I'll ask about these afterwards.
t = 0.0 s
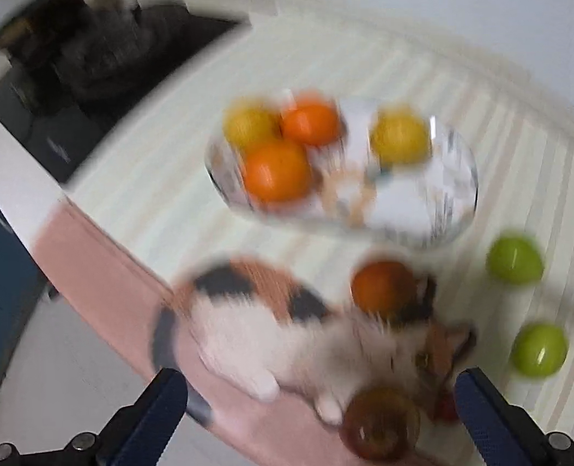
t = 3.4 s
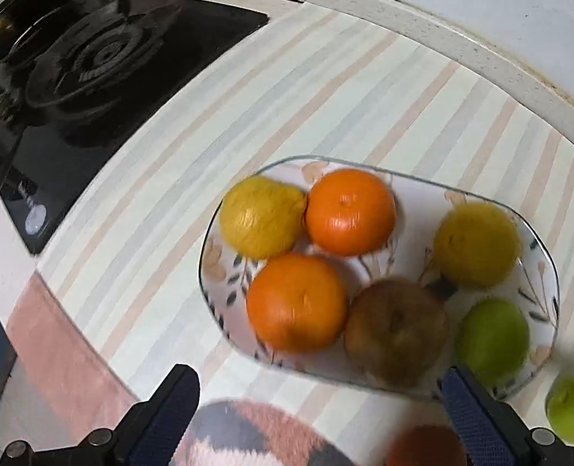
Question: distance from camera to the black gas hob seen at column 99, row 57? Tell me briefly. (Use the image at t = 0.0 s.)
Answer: 0.478m or so.

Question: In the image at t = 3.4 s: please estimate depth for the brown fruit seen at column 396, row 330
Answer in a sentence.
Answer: It's roughly 0.166m from the lens.

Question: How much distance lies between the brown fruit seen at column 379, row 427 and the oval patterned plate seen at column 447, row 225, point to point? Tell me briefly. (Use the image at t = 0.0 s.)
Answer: Around 0.196m.

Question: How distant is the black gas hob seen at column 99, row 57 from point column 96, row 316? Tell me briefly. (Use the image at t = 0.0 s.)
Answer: Looks like 0.468m.

